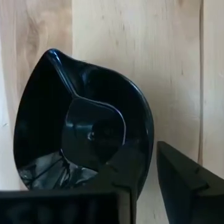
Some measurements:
**Question:** From the tips of the fingers, how far is it to the leaf-shaped black plate at (82, 134)? A rough figure will do.
**Answer:** About 5 centimeters.

